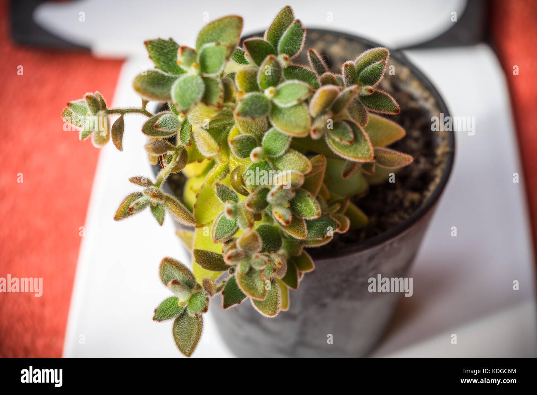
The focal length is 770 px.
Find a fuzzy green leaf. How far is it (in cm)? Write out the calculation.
Position in the image: (354, 148)
Endpoints: (326, 139), (372, 149)
Size in pixels = sqrt((372 - 326)**2 + (149 - 139)**2) = 47 px
Real size ~ 1.5 cm
Distance from the camera = focal length * real size / size in pixels = 770 * 1.5 / 47 = 24.6 cm
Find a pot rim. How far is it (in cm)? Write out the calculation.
Position in the image: (438, 186)
Endpoints: (390, 239), (397, 50)
Size in pixels = sqrt((397 - 390)**2 + (239 - 50)**2) = 189 px
Real size ~ 7.3 cm
Distance from the camera = focal length * real size / size in pixels = 770 * 7.3 / 189 = 29.7 cm
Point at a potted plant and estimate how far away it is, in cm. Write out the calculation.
Position in the image: (282, 181)
Endpoints: (210, 22), (360, 353)
Size in pixels = sqrt((360 - 210)**2 + (353 - 22)**2) = 363 px
Real size ~ 12.5 cm
Distance from the camera = focal length * real size / size in pixels = 770 * 12.5 / 363 = 26.5 cm
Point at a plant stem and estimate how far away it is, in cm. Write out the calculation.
Position in the image: (129, 111)
Endpoints: (106, 110), (152, 114)
Size in pixels = sqrt((152 - 106)**2 + (114 - 110)**2) = 46 px
Real size ~ 1.6 cm
Distance from the camera = focal length * real size / size in pixels = 770 * 1.6 / 46 = 26.8 cm
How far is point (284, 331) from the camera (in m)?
0.34
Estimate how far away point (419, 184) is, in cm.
33.3
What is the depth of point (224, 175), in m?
0.28
